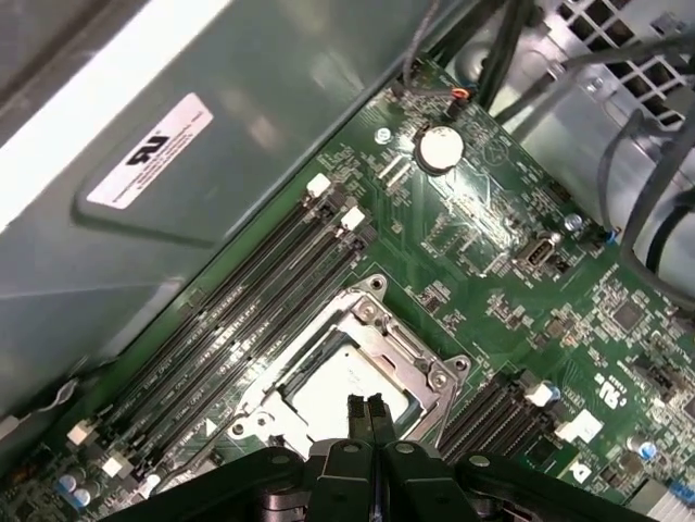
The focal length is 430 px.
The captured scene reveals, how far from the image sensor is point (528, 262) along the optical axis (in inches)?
7.77

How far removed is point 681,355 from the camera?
213 mm

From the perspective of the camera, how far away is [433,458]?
0.108 m

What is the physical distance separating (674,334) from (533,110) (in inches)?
5.29

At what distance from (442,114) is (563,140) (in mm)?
70

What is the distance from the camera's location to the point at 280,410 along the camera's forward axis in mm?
198

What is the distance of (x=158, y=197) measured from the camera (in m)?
0.109

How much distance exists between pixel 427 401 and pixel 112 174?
165mm

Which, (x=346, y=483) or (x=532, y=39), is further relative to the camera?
(x=532, y=39)

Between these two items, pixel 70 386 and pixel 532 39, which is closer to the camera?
pixel 70 386

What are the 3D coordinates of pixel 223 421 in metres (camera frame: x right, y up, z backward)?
(-0.058, -0.072, -0.204)

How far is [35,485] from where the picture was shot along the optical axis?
201 millimetres

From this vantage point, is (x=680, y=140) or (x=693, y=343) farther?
(x=693, y=343)

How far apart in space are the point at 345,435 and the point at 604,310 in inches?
5.53

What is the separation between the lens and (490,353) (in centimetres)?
20.9

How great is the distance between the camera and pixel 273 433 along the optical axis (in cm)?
20.1

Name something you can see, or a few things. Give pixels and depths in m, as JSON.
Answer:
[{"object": "cpu", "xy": [339, 390], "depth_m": 0.198}]

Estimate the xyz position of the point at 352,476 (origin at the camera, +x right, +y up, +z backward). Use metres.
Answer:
(0.002, -0.046, -0.094)
